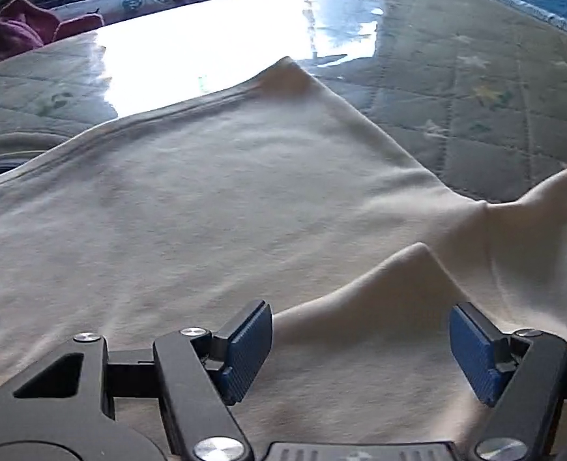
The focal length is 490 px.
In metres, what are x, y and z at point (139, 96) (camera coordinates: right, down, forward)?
(-0.110, -0.097, 0.341)

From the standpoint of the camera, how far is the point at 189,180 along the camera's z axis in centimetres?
26.1

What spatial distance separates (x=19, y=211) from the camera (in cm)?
25.5

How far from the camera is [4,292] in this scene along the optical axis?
0.692ft

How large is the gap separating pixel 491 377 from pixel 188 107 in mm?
275

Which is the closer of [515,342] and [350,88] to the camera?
[515,342]

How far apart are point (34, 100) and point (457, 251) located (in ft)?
1.135

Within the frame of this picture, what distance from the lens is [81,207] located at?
9.95 inches

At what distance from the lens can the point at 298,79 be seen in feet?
1.099

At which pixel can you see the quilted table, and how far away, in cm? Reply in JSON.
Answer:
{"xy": [522, 88], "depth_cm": 32.8}

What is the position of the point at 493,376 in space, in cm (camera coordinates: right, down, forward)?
(4.4, 3.2, 9.4)

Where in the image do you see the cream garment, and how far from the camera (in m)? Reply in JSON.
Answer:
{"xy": [203, 205], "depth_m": 0.245}

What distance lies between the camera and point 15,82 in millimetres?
392

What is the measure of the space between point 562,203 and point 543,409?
0.614ft

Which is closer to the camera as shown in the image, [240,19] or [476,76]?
[476,76]

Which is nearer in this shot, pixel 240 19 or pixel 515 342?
pixel 515 342

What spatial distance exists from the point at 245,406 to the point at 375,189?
0.429ft

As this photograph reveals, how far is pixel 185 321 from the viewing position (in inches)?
7.57

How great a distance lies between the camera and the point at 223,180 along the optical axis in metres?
0.259
